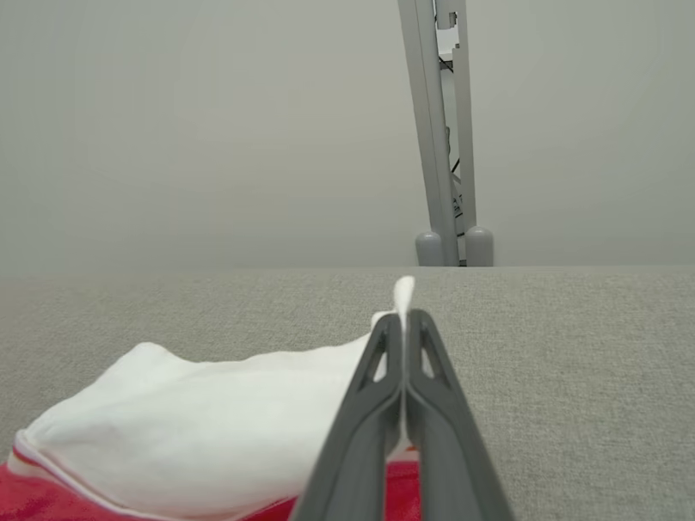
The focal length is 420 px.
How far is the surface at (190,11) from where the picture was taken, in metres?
0.54 metres
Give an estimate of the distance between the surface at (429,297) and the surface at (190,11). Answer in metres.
0.47 metres
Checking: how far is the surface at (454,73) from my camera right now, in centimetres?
49 centimetres
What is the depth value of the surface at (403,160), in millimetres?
556 millimetres
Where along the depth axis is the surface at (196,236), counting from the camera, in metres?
0.74 metres
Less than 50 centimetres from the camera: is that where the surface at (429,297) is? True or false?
true
